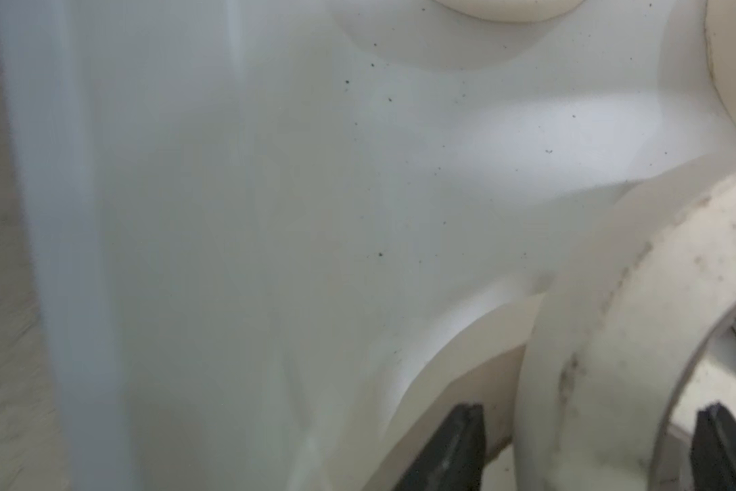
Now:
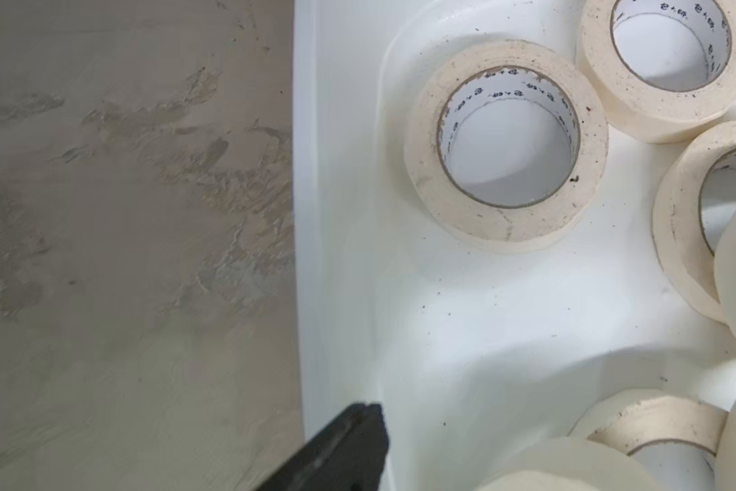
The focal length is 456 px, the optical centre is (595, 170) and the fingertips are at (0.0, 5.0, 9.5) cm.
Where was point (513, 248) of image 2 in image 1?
[499, 7]
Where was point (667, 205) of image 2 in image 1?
out of view
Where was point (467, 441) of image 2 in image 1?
[412, 282]
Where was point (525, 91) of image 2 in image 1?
out of view
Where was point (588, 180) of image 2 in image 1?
out of view
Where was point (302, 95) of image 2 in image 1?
out of view
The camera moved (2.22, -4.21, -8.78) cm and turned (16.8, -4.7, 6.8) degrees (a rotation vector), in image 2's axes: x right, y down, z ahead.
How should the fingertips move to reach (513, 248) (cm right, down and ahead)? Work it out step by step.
In image 1: (499, 7)
Lens distortion: small, but non-square pixels can throw off triangulation
Depth ≈ 24.2 cm
Right of the camera ≈ -4.3 cm
Down from the camera ≈ 3.9 cm
Offset = (right, down, depth) - fingertips = (-4.3, 3.9, 24.2) - (0.0, 5.0, 9.5) = (-4.3, -1.1, 14.7) cm
Would closing now pinch that exact spot? no
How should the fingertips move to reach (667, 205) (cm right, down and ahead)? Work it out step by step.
In image 1: out of view, so can't triangulate
Depth ≈ 25.7 cm
Right of the camera ≈ 4.1 cm
Down from the camera ≈ 1.8 cm
Offset = (right, down, depth) - fingertips = (4.1, 1.8, 25.7) - (0.0, 5.0, 9.5) = (4.1, -3.2, 16.2) cm
Would closing now pinch that exact spot? no
